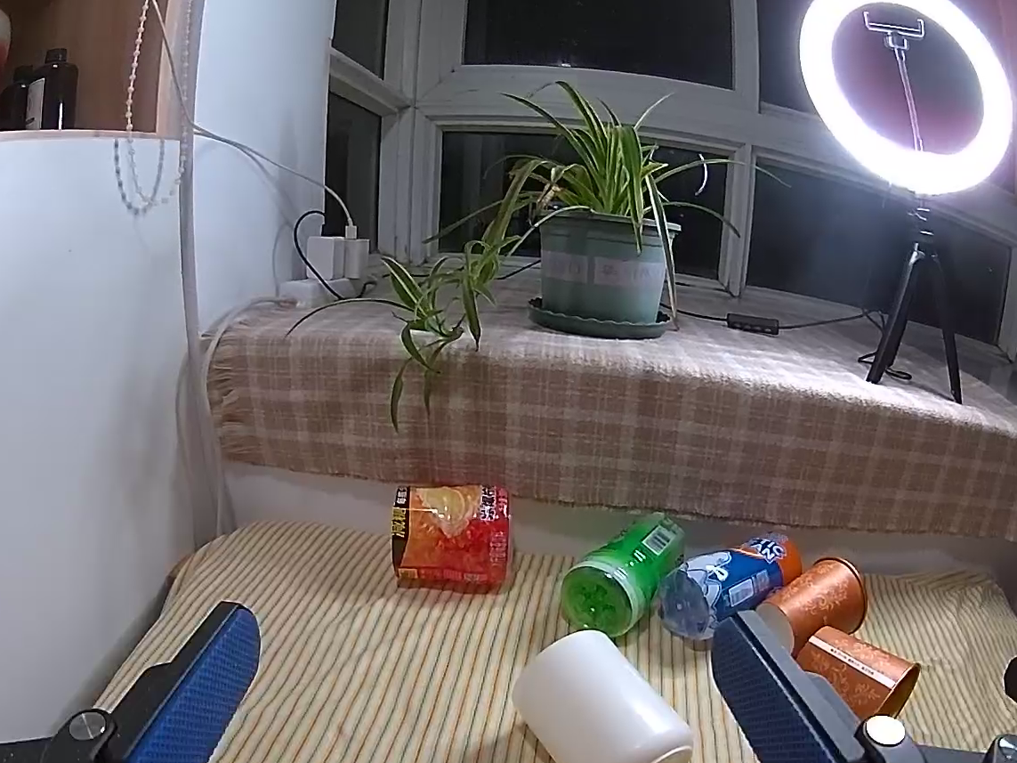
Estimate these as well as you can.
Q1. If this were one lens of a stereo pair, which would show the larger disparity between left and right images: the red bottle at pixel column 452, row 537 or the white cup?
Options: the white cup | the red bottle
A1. the white cup

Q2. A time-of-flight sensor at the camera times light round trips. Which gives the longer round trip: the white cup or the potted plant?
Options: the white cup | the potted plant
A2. the potted plant

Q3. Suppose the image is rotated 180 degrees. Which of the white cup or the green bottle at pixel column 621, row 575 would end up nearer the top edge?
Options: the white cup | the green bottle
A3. the white cup

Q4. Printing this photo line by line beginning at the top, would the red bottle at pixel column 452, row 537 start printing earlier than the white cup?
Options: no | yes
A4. yes

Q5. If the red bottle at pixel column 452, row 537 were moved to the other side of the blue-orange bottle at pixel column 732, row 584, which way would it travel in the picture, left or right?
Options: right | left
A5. right

